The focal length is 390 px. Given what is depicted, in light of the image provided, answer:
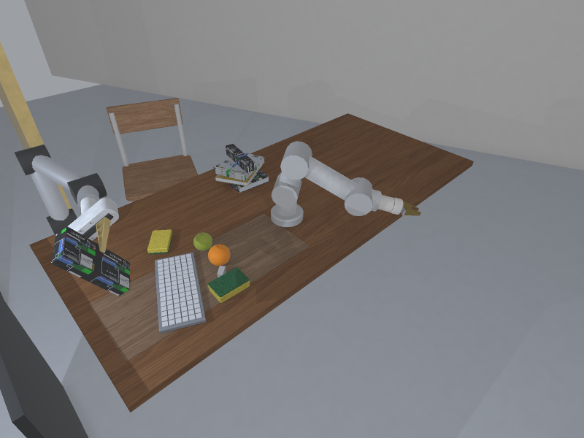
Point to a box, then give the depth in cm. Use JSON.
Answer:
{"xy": [90, 262], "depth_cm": 87.9}

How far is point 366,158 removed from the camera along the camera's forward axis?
1909 millimetres

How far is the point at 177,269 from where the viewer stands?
1.268 meters

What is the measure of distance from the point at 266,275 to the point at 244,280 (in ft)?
0.300

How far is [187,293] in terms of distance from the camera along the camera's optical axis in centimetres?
118.9

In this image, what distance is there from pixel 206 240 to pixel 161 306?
10.97 inches

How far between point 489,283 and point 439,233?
0.500 metres

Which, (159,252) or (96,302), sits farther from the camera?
(159,252)

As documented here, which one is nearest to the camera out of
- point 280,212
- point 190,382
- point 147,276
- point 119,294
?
point 119,294

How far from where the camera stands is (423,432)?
165.2 cm

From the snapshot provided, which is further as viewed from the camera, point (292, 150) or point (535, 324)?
point (535, 324)

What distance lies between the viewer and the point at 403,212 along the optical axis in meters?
1.355

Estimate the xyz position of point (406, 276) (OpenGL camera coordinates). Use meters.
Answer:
(0.704, -0.353, -2.376)

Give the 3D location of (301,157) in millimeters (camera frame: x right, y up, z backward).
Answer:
(33, 206, -1290)

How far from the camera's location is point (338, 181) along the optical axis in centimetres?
133.1

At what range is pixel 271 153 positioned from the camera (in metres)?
1.938

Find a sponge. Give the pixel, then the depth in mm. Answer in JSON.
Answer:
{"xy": [160, 241], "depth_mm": 1367}

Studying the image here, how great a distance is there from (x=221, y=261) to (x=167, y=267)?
0.181 meters

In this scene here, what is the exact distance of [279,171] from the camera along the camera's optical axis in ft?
5.918
